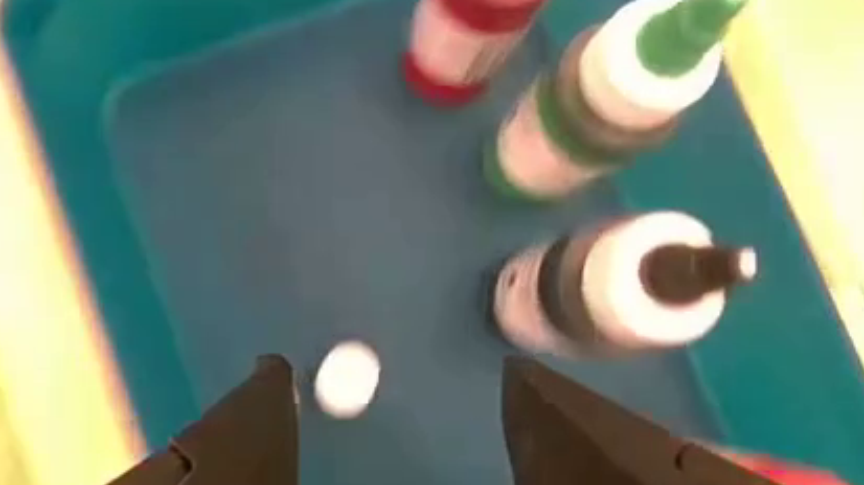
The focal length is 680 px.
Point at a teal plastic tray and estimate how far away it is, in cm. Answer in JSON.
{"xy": [289, 222], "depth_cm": 24.2}
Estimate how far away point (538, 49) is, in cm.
25.3
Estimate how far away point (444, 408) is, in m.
0.237
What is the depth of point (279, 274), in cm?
24.0
